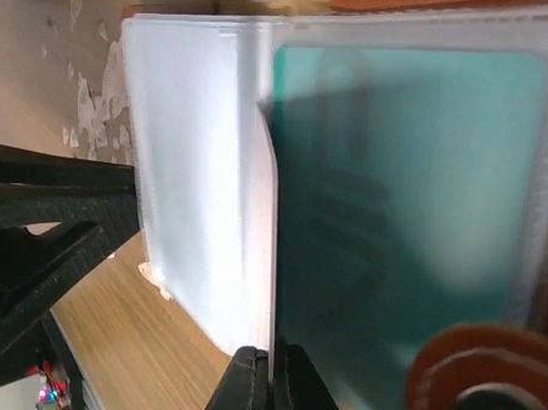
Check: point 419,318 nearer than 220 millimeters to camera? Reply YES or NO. YES.
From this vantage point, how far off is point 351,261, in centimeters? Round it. 10 centimeters.
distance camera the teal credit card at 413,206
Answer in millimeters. 84 millimeters.
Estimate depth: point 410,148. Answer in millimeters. 82 millimeters.
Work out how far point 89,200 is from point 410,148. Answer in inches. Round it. 5 inches.
